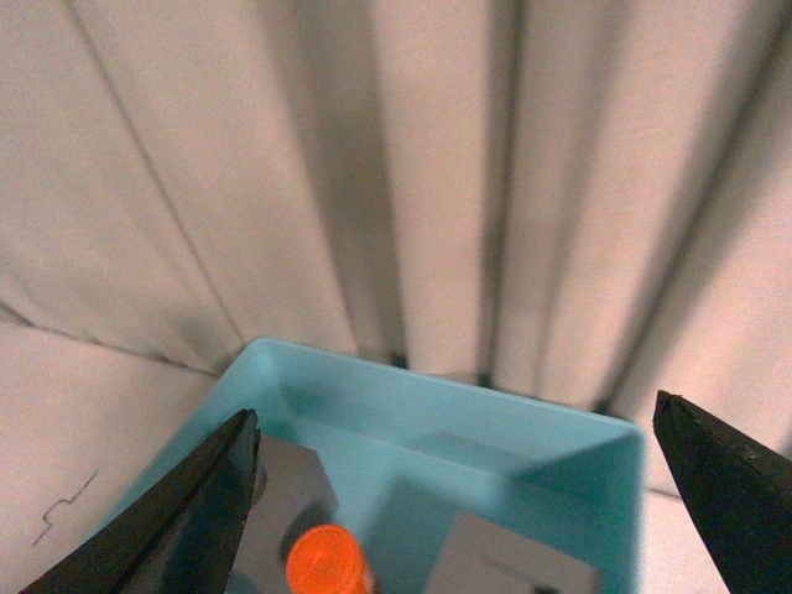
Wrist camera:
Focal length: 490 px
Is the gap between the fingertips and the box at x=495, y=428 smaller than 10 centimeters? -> No.
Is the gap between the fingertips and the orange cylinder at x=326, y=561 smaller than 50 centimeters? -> Yes.
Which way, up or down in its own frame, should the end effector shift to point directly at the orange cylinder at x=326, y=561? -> Down.
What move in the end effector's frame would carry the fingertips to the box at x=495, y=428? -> Right: 6.3 centimeters, down: 18.9 centimeters, forward: 18.9 centimeters.
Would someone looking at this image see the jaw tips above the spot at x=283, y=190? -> No.
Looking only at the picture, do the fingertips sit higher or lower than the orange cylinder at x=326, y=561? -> Higher.
